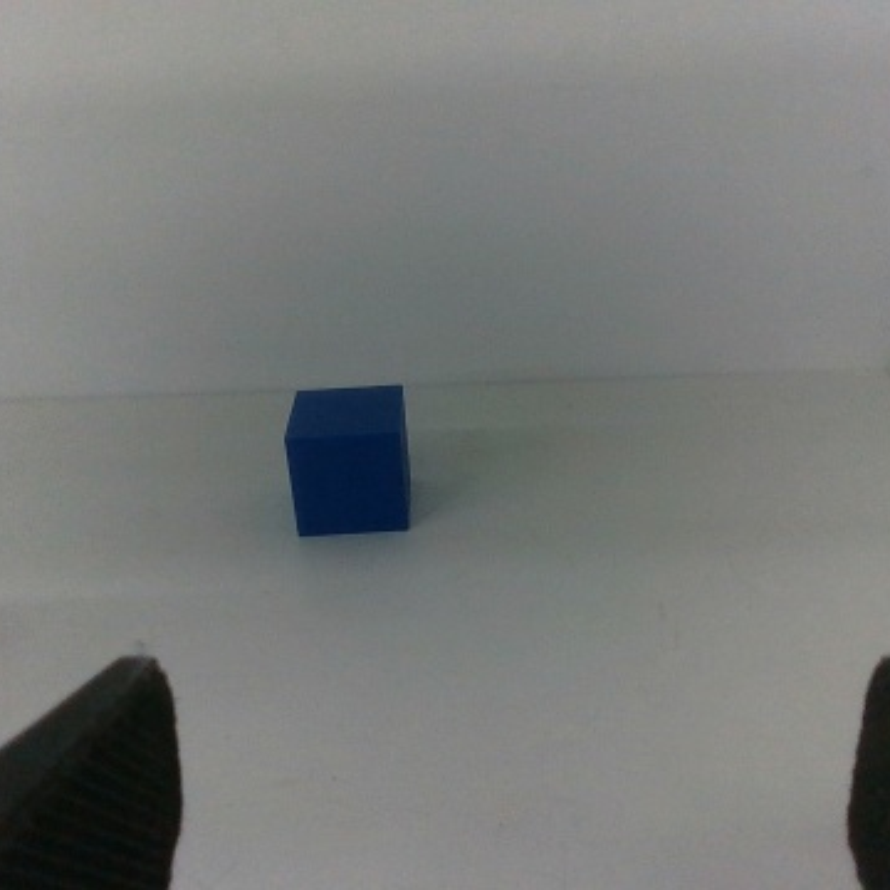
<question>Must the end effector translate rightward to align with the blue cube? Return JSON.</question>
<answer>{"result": false}</answer>
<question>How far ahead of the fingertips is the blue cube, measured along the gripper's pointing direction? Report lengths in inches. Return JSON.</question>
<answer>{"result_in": 14.0}</answer>
